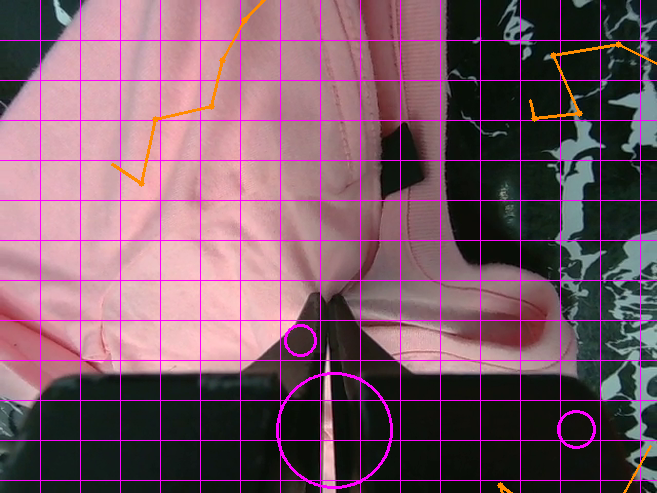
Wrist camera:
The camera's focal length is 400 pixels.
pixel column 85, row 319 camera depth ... 8.8 inches
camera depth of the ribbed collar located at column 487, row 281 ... 5.2 inches
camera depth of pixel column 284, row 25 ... 4.1 inches
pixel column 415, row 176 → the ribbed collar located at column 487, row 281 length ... 1.7 inches
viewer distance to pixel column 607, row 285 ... 5.0 inches
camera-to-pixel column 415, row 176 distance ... 4.7 inches
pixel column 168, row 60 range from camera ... 4.7 inches
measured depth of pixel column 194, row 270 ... 6.7 inches
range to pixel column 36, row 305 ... 9.1 inches
